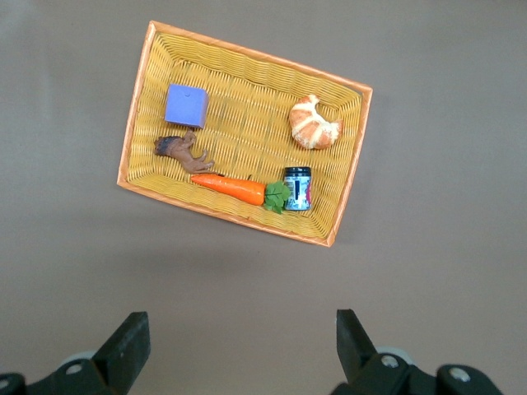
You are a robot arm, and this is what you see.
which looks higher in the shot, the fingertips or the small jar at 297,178 the small jar at 297,178
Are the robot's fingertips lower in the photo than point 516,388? no
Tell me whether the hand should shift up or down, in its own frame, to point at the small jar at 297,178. up
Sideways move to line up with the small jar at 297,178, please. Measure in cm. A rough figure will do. right 7 cm
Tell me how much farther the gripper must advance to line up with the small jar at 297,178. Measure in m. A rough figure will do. 0.41 m
